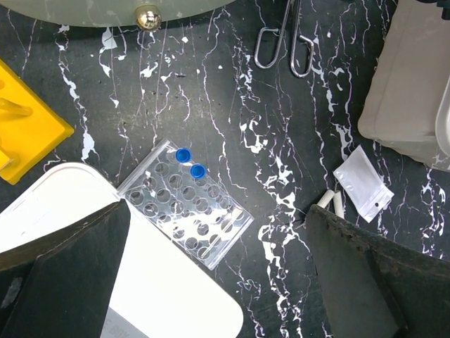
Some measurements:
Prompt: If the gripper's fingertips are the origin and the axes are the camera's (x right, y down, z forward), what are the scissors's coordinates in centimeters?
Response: (7.3, -18.8, 21.7)

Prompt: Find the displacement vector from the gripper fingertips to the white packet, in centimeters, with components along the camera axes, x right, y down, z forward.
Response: (19.4, -0.8, 26.8)

